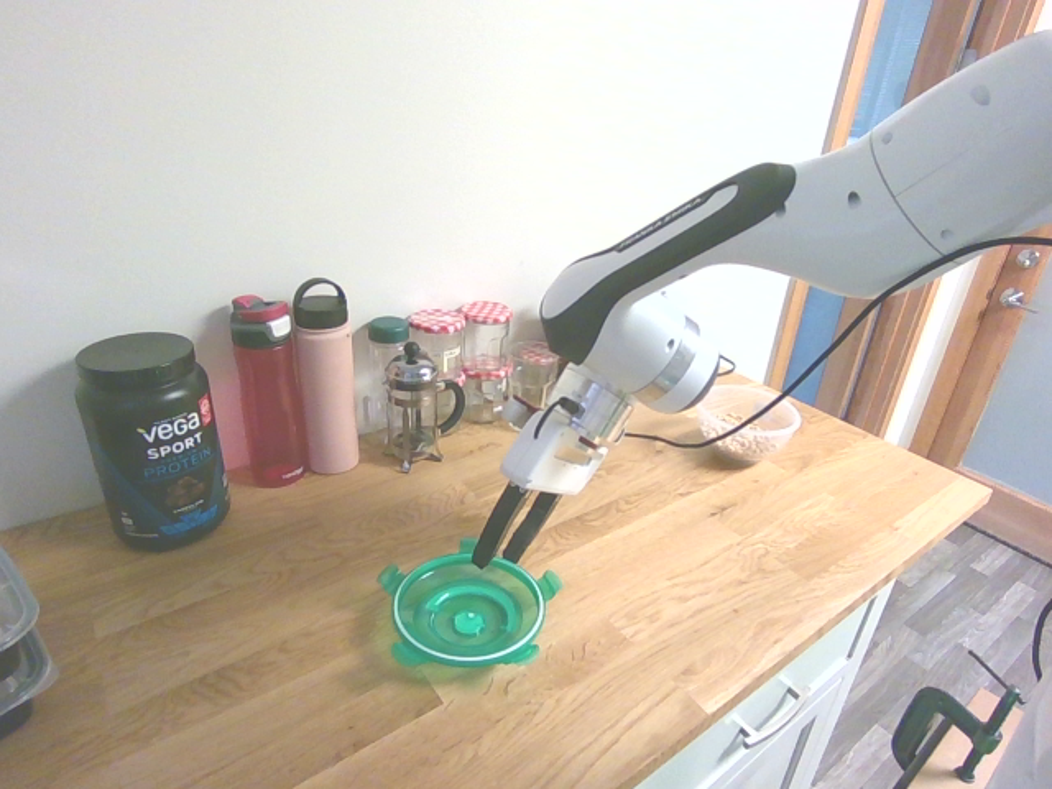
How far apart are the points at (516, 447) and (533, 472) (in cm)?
2.9
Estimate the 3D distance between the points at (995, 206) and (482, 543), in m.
0.51
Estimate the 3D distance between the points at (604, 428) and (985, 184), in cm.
38.9
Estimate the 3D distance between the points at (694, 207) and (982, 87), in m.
0.18
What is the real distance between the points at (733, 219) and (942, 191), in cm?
12.5
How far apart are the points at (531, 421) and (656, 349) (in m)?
0.14
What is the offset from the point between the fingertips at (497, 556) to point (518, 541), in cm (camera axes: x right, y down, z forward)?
2.3, -0.8, 3.7
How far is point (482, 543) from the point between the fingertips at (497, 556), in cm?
5.2
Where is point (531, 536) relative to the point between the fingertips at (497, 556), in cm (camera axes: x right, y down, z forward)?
3.8, -1.5, 3.3
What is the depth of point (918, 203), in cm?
39.5
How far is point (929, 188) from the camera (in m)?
0.39
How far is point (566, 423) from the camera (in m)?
0.64
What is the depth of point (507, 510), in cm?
66.3
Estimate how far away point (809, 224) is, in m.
0.44
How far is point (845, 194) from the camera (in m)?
0.42
